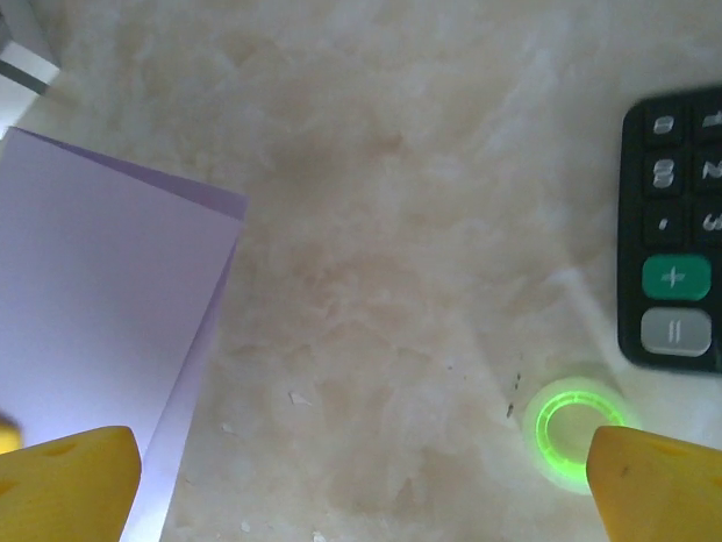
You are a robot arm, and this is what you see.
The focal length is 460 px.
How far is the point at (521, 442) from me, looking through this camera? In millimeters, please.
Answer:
205
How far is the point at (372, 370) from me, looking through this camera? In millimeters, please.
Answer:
241
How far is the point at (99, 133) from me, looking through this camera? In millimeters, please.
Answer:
376
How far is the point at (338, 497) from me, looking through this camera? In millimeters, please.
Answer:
236
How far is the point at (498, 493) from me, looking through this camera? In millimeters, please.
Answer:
205
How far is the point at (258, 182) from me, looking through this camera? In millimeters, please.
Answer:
296
